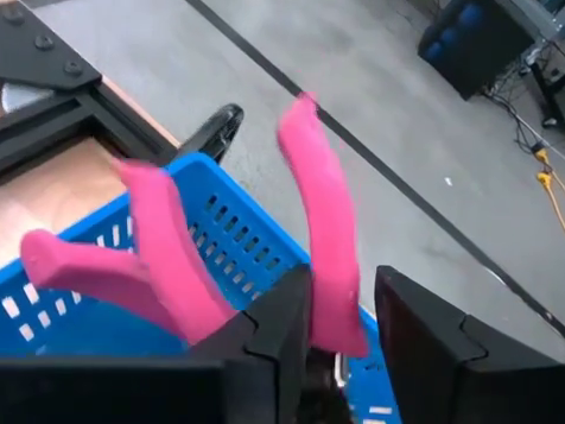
Q: Describe the move, relative to the hand, that would put the fingertips at the pink scissors seen at column 319, row 240. Measure in meters.
A: left: 0.006 m; up: 0.015 m; back: 0.005 m
